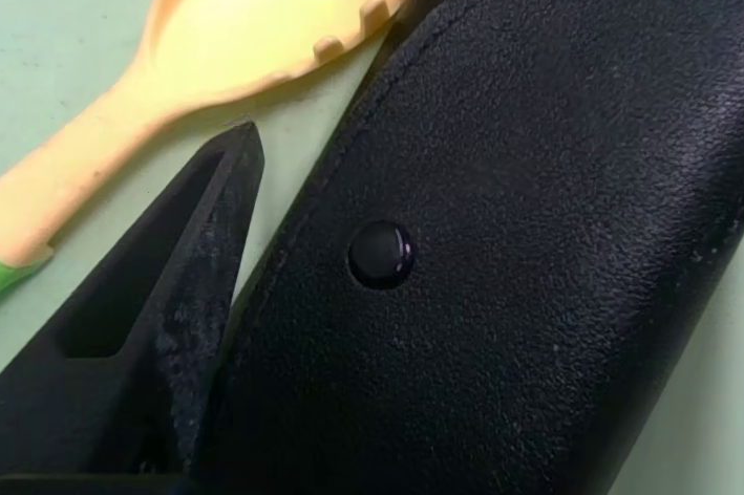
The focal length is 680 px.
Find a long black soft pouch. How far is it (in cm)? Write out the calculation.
Position in the image: (564, 134)
Edges: (345, 114), (704, 303)
Size in the image = √((704 − 345)² + (303 − 114)²) = 406 px
True size ≈ 5.9 cm
Distance = focal length × true size / size in the image = 680 × 5.9 / 406 = 9.9 cm
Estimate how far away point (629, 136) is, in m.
0.093
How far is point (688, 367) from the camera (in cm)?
13.7
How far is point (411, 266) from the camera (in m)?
0.094
